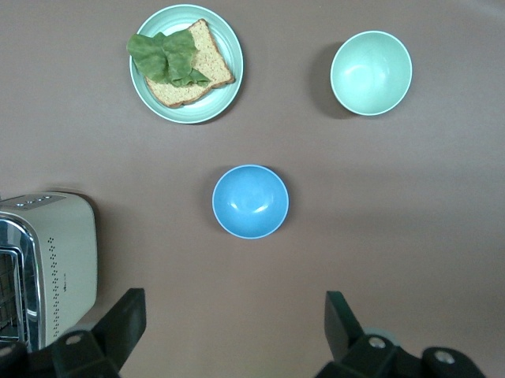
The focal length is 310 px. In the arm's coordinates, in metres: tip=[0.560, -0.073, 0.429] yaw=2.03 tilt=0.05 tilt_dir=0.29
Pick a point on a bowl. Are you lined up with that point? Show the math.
Bowl: pixel (249, 196)
Spot straight below the gripper: (251, 195)
Offset right in the picture: about -0.004 m
Offset up in the picture: about -0.002 m
Picture right, in the arm's axes = (cos(yaw), sin(yaw)) = (cos(2.03), sin(2.03)) = (-0.443, 0.896)
Picture up, in the arm's axes = (-sin(yaw), cos(yaw)) = (-0.896, -0.443)
Move = offset right * picture right + offset up * picture up = -0.004 * (-0.443, 0.896) + (-0.002) * (-0.896, -0.443) = (0.004, -0.003) m
Goal = tip + move = (0.560, -0.073) + (0.004, -0.003) = (0.564, -0.076) m
Length of the move = sqrt(0.004^2 + (-0.003)^2) = 0.005 m
Lined up (within 0.02 m)? 0.005 < 0.02, so yes
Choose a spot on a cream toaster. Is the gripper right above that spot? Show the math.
Cream toaster: pixel (48, 228)
Spot straight below the gripper: (251, 195)
Offset right in the picture: about -0.307 m
Offset up in the picture: about -0.028 m
Picture right, in the arm's axes = (cos(yaw), sin(yaw)) = (cos(2.03), sin(2.03)) = (-0.443, 0.896)
Picture up, in the arm's axes = (-sin(yaw), cos(yaw)) = (-0.896, -0.443)
Move = offset right * picture right + offset up * picture up = -0.307 * (-0.443, 0.896) + (-0.028) * (-0.896, -0.443) = (0.161, -0.263) m
Goal = tip + move = (0.560, -0.073) + (0.161, -0.263) = (0.721, -0.336) m
Length of the move = sqrt(0.161^2 + (-0.263)^2) = 0.308 m
Lined up (within 0.02 m)? 0.308 >= 0.02, so no
